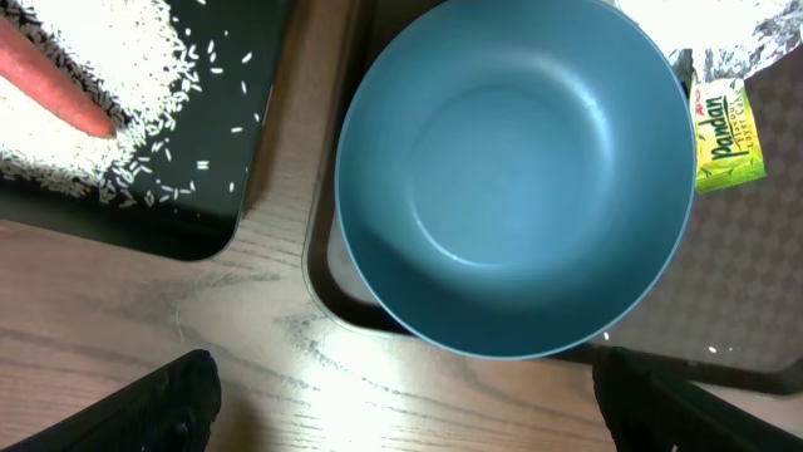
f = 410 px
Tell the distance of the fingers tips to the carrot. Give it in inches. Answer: 9.9 inches
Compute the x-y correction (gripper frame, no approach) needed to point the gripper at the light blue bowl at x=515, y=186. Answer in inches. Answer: right 2.9 inches, down 0.9 inches
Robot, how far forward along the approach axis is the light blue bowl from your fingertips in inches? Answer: 7.3 inches
